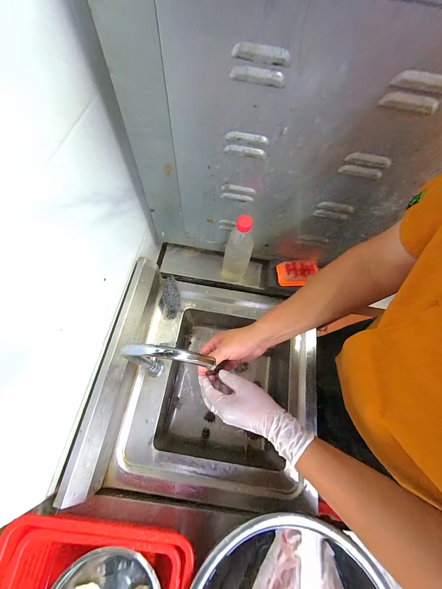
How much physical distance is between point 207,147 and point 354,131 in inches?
9.08

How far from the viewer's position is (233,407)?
37.2 centimetres

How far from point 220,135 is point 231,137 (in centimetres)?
1.9

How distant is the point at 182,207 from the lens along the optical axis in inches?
21.01

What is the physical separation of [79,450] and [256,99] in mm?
641

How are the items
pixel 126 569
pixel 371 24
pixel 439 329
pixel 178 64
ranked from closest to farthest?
pixel 439 329, pixel 371 24, pixel 178 64, pixel 126 569

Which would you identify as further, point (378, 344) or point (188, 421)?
point (188, 421)

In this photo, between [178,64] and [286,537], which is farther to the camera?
[286,537]

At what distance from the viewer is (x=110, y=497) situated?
0.46 m

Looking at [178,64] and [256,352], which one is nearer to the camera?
[178,64]

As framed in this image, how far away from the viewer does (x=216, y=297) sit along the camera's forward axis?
666mm

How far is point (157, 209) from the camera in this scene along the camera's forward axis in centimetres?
55.2

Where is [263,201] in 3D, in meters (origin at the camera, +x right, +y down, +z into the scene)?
(0.091, -0.196, 0.481)

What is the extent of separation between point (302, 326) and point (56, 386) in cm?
48.1

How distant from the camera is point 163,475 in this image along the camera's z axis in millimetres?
484

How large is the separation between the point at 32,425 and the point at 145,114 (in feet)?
1.80

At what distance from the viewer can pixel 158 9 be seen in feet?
0.85

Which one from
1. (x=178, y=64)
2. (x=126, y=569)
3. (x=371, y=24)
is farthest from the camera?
(x=126, y=569)

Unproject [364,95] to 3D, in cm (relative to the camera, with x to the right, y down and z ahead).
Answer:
(18.9, -26.1, 30.0)

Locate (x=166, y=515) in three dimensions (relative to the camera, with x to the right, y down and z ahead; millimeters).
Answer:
(-108, 442, 443)

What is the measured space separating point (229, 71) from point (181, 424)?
2.532ft

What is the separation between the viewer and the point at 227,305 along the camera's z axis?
2.152 ft

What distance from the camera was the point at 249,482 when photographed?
0.49 meters
